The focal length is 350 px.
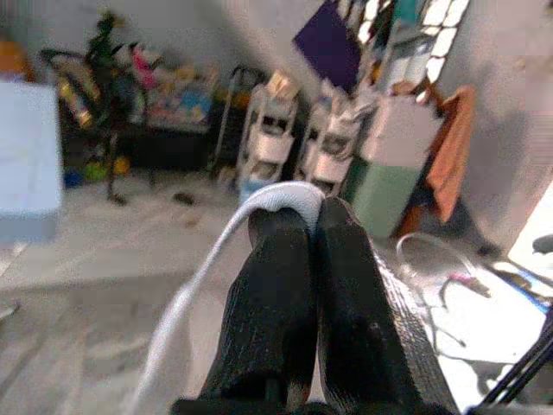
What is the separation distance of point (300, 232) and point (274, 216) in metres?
0.01

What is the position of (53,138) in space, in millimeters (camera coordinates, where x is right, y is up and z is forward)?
(-401, 115, 630)

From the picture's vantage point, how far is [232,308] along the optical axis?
62 millimetres

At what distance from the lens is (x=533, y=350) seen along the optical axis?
84.3cm

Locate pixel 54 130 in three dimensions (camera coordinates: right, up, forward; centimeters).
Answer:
(-42.6, 13.8, 67.5)

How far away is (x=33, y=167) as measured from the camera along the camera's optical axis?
1.641ft

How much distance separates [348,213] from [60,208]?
0.43 m

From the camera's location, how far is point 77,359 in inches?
39.70

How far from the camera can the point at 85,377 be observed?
966 millimetres

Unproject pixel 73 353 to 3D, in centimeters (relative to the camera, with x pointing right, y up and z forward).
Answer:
(-59.2, -43.8, 102.1)

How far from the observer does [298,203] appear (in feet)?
0.28

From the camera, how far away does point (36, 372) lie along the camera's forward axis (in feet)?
3.11

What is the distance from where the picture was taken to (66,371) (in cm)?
96.7

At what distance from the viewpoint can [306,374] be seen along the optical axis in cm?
6.7

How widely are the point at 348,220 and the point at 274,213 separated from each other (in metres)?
0.02
